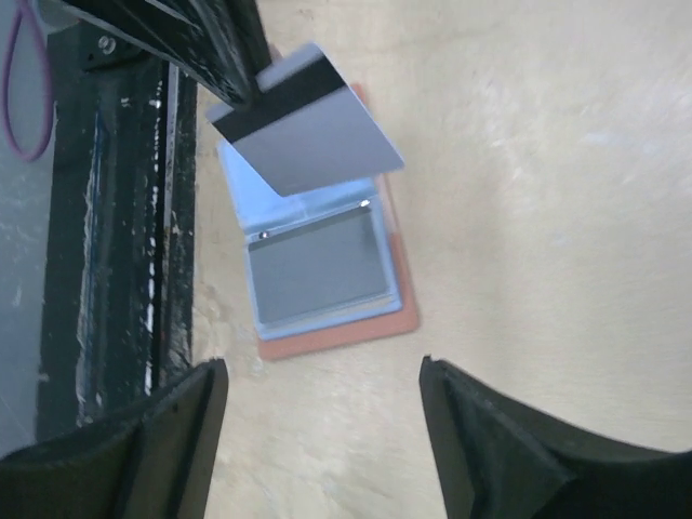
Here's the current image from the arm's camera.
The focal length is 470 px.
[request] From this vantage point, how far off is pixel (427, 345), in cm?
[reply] 27.2cm
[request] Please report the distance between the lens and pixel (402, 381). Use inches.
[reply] 10.8in
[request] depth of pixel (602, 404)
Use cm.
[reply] 23.8cm
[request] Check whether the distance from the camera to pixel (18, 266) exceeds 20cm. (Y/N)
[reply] Y
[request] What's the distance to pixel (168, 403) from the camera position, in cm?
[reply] 9.8cm
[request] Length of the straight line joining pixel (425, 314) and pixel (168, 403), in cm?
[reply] 19.5cm
